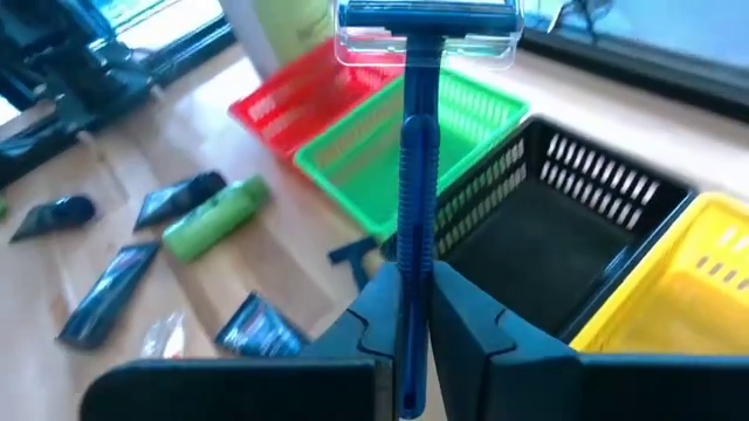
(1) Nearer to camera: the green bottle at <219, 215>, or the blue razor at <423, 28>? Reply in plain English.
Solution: Of the green bottle at <219, 215> and the blue razor at <423, 28>, the lower depth value goes to the blue razor.
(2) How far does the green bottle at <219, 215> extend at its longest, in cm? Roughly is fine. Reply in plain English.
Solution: The longest measurement of the green bottle at <219, 215> is around 10 cm.
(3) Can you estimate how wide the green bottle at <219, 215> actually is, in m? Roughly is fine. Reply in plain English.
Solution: Width-wise, the green bottle at <219, 215> comes in at 0.03 m.
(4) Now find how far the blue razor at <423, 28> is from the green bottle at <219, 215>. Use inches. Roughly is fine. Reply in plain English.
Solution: The Euclidean distance from the green bottle at <219, 215> to the blue razor at <423, 28> measures 12 in.
